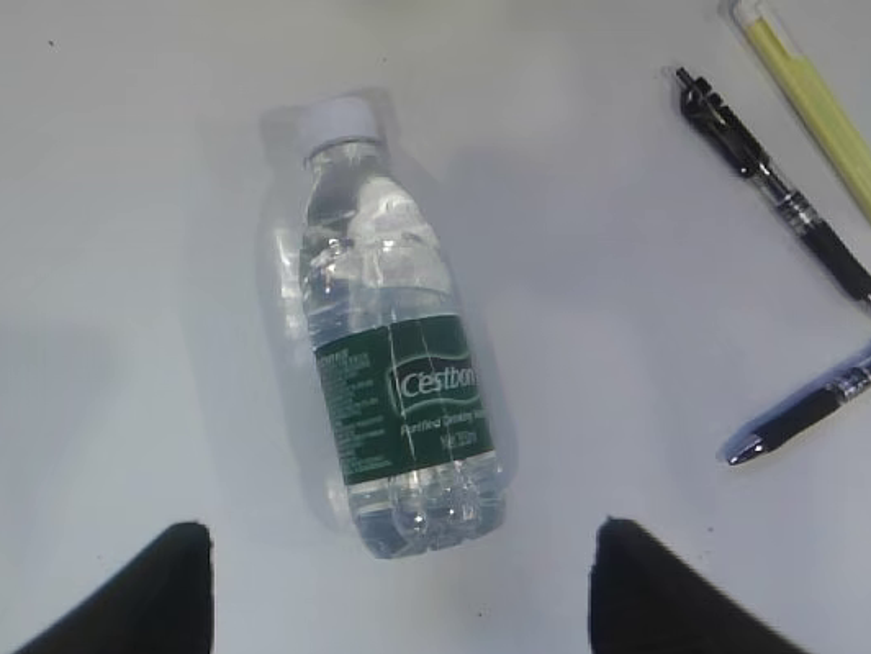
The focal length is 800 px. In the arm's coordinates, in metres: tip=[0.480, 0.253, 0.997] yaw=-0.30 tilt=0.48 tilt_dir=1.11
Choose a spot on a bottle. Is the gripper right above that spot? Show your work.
Bottle: pixel (393, 359)
Spot straight below the gripper: (355, 503)
Error right in the image: about 0.012 m
Error up in the image: about 0.052 m
Image right, in the arm's axes = (cos(yaw), sin(yaw)) = (cos(-0.30), sin(-0.30)) = (0.955, -0.296)
Image up, in the arm's axes = (-sin(yaw), cos(yaw)) = (0.296, 0.955)
Move = error right * image right + error up * image up = 0.012 * (0.955, -0.296) + 0.052 * (0.296, 0.955) = (0.027, 0.046) m
New position = tip + move = (0.480, 0.253) + (0.027, 0.046) = (0.507, 0.299) m
Length of the move = sqrt(0.027^2 + 0.046^2) = 0.053 m
Lined up (within 0.02 m)? 0.053 >= 0.02, so no
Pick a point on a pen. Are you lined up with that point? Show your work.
Pen: pixel (709, 115)
Spot straight below the gripper: (355, 503)
Error right in the image: about 0.156 m
Error up in the image: about 0.169 m
Image right, in the arm's axes = (cos(yaw), sin(yaw)) = (cos(-0.30), sin(-0.30)) = (0.955, -0.296)
Image up, in the arm's axes = (-sin(yaw), cos(yaw)) = (0.296, 0.955)
Move = error right * image right + error up * image up = 0.156 * (0.955, -0.296) + 0.169 * (0.296, 0.955) = (0.199, 0.115) m
New position = tip + move = (0.480, 0.253) + (0.199, 0.115) = (0.679, 0.368) m
Length of the move = sqrt(0.199^2 + 0.115^2) = 0.230 m
Lined up (within 0.02 m)? 0.230 >= 0.02, so no
